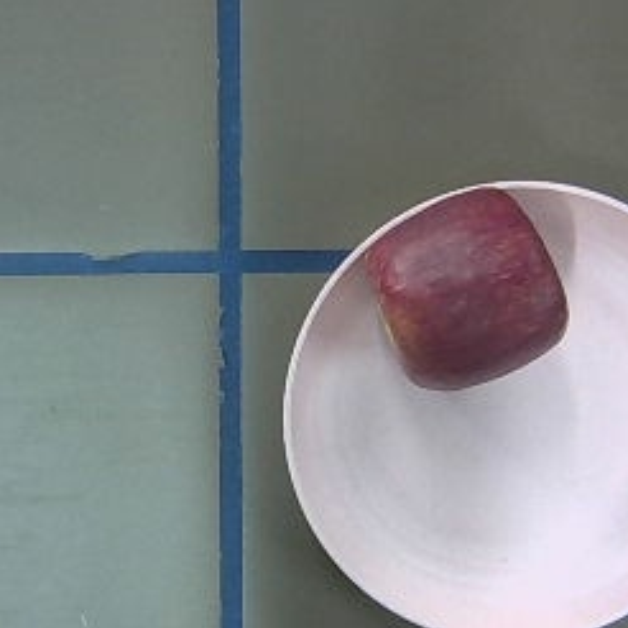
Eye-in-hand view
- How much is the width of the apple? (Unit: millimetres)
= 68
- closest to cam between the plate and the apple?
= apple
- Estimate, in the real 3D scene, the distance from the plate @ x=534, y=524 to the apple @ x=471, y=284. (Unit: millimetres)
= 139
